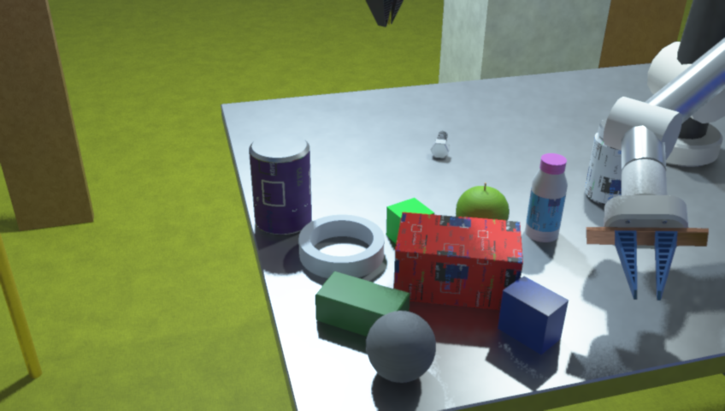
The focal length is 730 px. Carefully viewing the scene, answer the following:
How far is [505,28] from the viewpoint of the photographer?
218.5 cm

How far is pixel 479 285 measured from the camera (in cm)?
78.0

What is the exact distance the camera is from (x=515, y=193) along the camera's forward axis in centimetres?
100.8

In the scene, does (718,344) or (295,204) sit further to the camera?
(295,204)

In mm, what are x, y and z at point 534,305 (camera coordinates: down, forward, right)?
(99, 722, 170)

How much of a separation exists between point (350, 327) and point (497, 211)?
0.24m

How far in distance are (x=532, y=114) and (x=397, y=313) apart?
0.65m

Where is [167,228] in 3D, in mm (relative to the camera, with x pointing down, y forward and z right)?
(68, 2190, -584)

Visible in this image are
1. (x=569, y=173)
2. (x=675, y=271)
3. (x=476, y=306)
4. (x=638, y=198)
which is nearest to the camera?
(x=638, y=198)

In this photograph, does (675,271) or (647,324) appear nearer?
(647,324)

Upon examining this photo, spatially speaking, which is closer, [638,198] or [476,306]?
[638,198]

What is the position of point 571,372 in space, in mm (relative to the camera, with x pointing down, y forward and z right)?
(163, 714, 205)

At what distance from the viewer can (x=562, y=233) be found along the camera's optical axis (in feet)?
3.03

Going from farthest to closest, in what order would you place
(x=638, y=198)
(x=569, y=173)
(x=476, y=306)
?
(x=569, y=173), (x=476, y=306), (x=638, y=198)

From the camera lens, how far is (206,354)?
1729 millimetres

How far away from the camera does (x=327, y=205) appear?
974 millimetres

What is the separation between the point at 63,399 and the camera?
160.5 cm

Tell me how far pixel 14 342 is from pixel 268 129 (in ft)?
3.32

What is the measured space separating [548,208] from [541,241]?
0.157ft

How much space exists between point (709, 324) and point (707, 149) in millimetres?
377

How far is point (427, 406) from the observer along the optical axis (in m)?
0.68

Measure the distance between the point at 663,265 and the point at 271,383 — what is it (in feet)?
3.71

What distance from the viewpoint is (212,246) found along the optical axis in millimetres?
2112
